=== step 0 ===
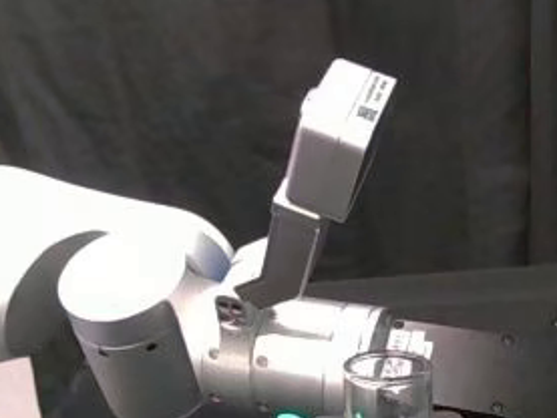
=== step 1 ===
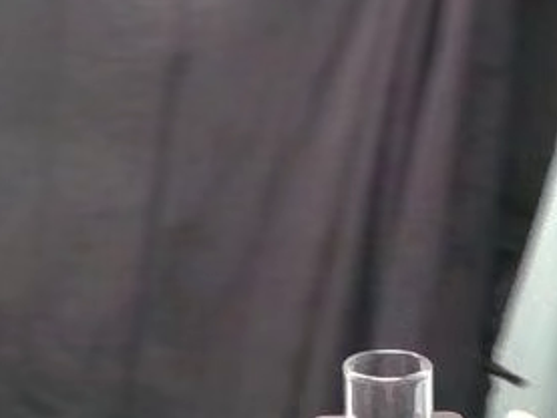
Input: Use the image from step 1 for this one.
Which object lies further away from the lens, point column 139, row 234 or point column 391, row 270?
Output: point column 139, row 234
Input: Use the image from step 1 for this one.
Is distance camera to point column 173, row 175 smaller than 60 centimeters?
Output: No.
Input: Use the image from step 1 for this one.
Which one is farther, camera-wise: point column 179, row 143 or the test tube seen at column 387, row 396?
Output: That's point column 179, row 143.
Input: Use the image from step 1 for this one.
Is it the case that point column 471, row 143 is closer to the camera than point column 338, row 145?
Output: Yes.
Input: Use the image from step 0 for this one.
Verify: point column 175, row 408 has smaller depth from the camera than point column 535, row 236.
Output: Yes.
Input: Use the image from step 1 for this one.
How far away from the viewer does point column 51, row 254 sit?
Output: The camera is 130.1 centimeters from point column 51, row 254.
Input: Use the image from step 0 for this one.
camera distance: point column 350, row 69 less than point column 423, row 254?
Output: Yes.
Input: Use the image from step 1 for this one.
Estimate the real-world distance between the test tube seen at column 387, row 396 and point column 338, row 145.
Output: ~106.9 centimeters
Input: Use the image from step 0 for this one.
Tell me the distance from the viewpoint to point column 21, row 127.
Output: 135.0 centimeters or so.
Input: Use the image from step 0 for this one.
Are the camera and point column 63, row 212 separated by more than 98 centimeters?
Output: No.
